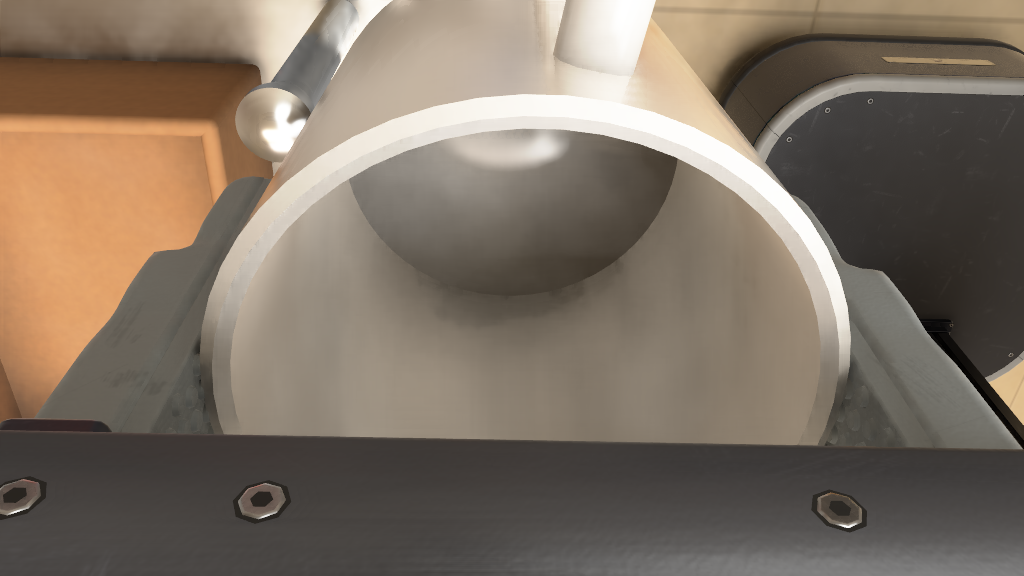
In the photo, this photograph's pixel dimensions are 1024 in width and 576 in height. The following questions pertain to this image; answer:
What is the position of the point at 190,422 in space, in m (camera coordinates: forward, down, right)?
(0.109, 0.018, -0.043)

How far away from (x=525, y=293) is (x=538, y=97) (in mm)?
122

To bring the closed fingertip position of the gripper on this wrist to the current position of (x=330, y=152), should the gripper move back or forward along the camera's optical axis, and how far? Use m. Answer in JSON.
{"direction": "back", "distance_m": 0.069}

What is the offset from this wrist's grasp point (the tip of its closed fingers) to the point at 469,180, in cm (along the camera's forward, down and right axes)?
(3.0, -1.4, -1.1)

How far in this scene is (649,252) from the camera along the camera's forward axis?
19.5 cm

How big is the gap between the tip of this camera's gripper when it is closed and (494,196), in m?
0.035

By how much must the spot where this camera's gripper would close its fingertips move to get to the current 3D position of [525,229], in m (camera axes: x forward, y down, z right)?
(0.038, -0.003, 0.002)

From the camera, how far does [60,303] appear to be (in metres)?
0.461

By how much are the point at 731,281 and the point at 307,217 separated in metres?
0.081

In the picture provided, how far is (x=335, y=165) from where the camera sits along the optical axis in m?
0.094

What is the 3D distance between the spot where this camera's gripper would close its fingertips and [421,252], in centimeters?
4.7

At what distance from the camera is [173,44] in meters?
0.393

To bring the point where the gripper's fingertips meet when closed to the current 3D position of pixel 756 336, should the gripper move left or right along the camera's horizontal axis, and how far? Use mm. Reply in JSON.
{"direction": "right", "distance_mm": 41}

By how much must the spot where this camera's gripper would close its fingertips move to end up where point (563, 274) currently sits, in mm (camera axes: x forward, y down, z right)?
(45, 8, 12)

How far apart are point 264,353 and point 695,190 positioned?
0.321 feet

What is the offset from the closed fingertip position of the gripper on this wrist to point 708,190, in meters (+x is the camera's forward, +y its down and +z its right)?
(0.003, -0.008, 0.039)

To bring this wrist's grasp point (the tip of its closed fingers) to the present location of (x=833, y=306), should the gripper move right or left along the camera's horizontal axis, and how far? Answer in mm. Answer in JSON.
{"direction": "right", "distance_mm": 41}

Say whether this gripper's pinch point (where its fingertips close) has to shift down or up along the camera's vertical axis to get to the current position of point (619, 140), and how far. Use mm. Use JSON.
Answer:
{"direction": "up", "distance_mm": 23}

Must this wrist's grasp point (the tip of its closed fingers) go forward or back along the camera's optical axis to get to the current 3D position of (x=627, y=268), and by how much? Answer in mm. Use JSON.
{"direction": "forward", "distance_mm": 37}

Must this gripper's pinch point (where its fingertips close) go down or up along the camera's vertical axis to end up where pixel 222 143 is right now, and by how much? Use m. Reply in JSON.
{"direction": "up", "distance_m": 0.049}
